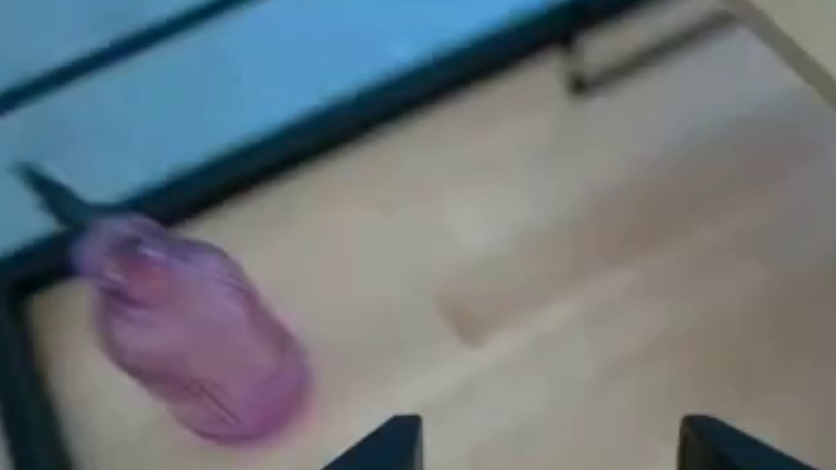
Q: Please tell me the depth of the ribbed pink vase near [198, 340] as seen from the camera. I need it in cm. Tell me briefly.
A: Along the camera's viewing axis, the ribbed pink vase near [198, 340] is 29.0 cm out.
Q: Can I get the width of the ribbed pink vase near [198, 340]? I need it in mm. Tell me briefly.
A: The ribbed pink vase near [198, 340] has a width of 56 mm.
